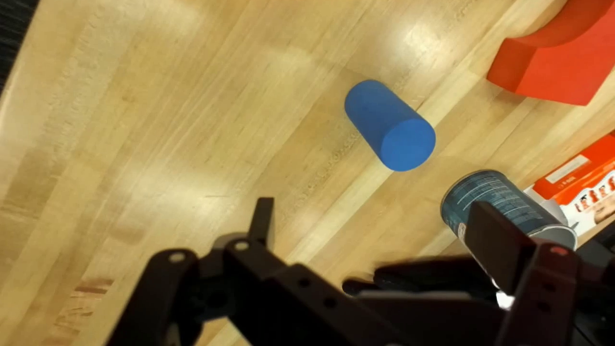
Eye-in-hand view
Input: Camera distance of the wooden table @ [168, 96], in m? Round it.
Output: 0.26 metres
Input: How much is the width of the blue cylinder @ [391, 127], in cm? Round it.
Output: 4 centimetres
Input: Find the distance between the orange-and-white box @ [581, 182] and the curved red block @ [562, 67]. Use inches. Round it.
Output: 6 inches
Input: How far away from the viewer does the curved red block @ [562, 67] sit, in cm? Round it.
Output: 26 centimetres
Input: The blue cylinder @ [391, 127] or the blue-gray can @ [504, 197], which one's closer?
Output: The blue cylinder
